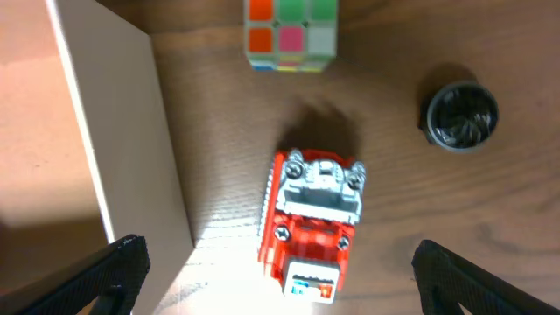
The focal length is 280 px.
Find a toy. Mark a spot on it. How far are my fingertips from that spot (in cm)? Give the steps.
Where the fingertips would meet: pixel (276, 260), depth: about 9.5 cm
Toy: pixel (311, 206), depth: about 17.7 cm
Ahead = object depth - fingertip depth = 17.7 - 9.5 = 8.2 cm
Right of the fingertips: about 2.2 cm
Down from the fingertips: about -0.3 cm
Distance = sqrt(ahead^2 + right^2 + down^2) = sqrt(8.2^2 + 2.2^2 + (-0.3)^2) = 8.5 cm
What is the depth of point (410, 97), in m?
0.23
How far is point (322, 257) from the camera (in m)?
0.17
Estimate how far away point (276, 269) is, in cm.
18.9
